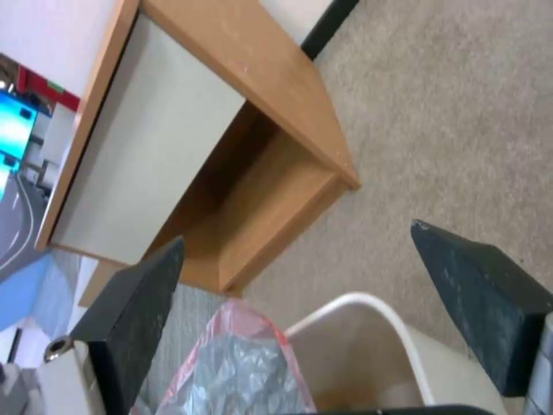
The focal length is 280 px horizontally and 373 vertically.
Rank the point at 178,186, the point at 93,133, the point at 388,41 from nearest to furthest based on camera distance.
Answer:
the point at 93,133
the point at 178,186
the point at 388,41

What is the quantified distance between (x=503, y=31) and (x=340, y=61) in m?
0.337

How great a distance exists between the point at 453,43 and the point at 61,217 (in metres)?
0.716

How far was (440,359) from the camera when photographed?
0.181 metres

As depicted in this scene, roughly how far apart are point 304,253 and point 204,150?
0.292 m

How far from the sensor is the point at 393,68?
59.2cm

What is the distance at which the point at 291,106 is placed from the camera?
0.474 meters

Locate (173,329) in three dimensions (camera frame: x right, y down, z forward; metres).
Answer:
(-0.360, 0.320, 0.974)

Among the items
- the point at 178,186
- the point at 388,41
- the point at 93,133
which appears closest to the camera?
the point at 93,133

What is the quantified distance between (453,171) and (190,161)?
426mm

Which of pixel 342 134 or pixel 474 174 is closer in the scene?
pixel 474 174

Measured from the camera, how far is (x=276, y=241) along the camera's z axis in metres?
0.674

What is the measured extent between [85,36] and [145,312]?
0.743m

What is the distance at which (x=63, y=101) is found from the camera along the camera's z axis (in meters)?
0.843

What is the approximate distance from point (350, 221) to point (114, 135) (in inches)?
16.75

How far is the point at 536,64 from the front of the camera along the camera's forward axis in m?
0.410

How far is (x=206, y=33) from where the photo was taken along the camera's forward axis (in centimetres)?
36.7

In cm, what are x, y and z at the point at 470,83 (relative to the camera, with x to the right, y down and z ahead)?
(32.8, -15.7, 46.9)

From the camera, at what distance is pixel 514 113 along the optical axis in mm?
411

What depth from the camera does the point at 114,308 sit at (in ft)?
0.264

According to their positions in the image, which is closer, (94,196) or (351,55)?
(94,196)

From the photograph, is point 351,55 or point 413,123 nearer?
point 413,123

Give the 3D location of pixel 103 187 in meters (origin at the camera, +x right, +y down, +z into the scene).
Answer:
(-0.273, -0.024, 0.442)
